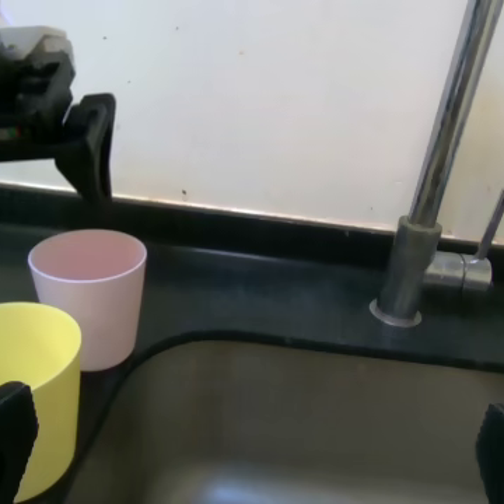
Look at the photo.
The length of the pink cup at (x=86, y=263) is about 10.3 cm.
To fit around the pink cup at (x=86, y=263), the fingers should spread 6.6 cm.
The faucet at (x=422, y=266) lies at a distance from the pink cup at (x=86, y=263) of about 27.9 cm.
In the comparison between the faucet at (x=422, y=266) and the pink cup at (x=86, y=263), the closer to the camera is the pink cup.
